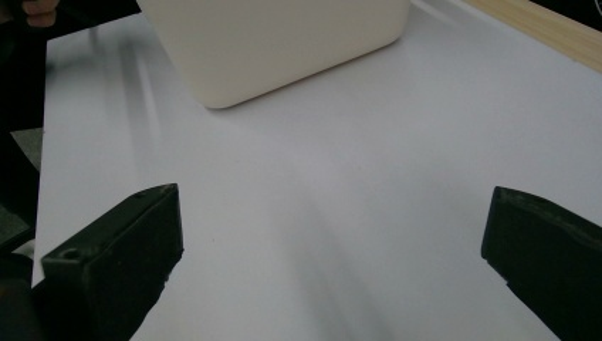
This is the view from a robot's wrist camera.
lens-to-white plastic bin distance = 26cm
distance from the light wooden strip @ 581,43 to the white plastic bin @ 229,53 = 35cm
